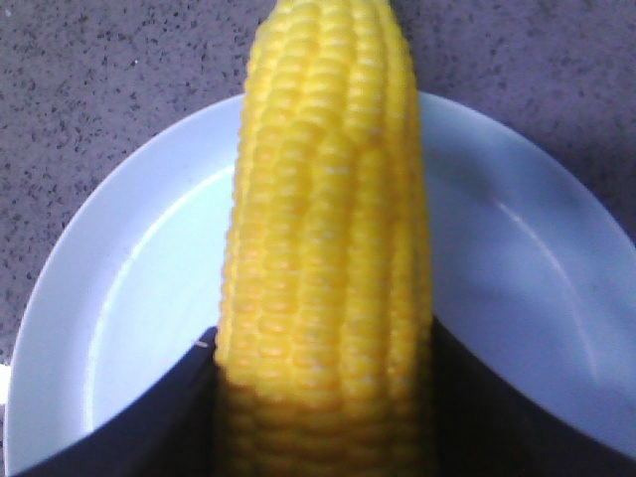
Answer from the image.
How far does the camera sit from the spot at [463, 132]?
(a) 236 mm
(b) 422 mm
(c) 132 mm
(c)
How far does the camera sit from the spot at [87, 135]?
(a) 338 mm
(b) 185 mm
(b)
How far does the camera sit from the spot at [390, 79]?
(a) 50 mm
(b) 24 mm
(c) 12 mm
(d) 103 mm
(d)
How far does the camera sit from the spot at [541, 73]?
(a) 325 mm
(b) 221 mm
(c) 479 mm
(d) 150 mm
(d)
How far does the camera sit from the spot at [282, 227]?
(a) 95 mm
(b) 143 mm
(a)
How far does the camera sit from the spot at [605, 344]?
(a) 25 mm
(b) 122 mm
(c) 56 mm
(d) 12 mm
(b)
Work out how far the spot at [294, 354] is from the camera's viewpoint.
(a) 337 mm
(b) 91 mm
(c) 175 mm
(b)
Could you tell me how far apart the spot at [282, 227] and the spot at [541, 73] really are?
(a) 190 mm
(b) 104 mm
(b)
